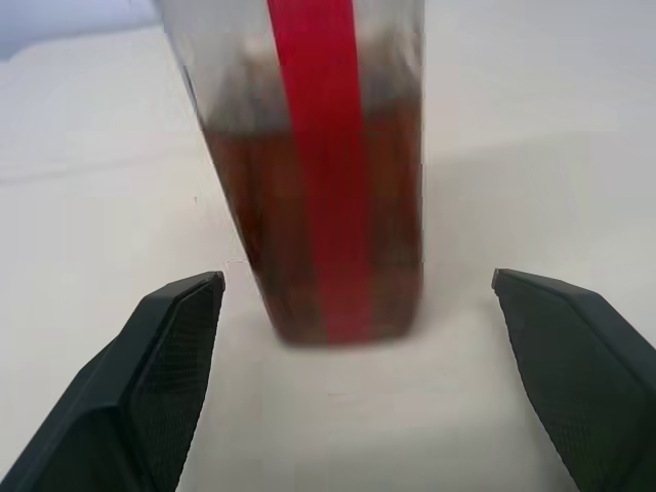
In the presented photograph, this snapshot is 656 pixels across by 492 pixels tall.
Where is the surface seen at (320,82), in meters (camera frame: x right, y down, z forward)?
(-0.001, -0.028, 0.069)

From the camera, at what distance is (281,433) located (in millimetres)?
93

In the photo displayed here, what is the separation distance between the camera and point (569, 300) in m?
0.072

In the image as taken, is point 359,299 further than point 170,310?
Yes

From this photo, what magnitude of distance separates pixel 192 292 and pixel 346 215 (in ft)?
0.117

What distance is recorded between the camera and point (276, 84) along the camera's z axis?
0.229 ft

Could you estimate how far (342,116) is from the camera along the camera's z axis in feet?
0.238

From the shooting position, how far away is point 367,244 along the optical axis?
8.9 cm

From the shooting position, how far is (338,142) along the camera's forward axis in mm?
76

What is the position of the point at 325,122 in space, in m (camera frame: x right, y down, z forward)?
(-0.001, -0.023, 0.073)

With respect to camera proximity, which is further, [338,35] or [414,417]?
[414,417]

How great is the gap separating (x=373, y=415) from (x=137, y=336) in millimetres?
59

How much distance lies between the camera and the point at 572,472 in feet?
0.229

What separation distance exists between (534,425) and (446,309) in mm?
39

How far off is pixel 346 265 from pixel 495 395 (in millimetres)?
47

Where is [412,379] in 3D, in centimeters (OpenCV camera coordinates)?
(2.1, 3.4, 10.3)

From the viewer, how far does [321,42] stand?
6.6 centimetres

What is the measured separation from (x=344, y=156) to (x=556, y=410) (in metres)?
0.062

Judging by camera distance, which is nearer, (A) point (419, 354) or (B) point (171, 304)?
(B) point (171, 304)

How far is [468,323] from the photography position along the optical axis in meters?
0.112
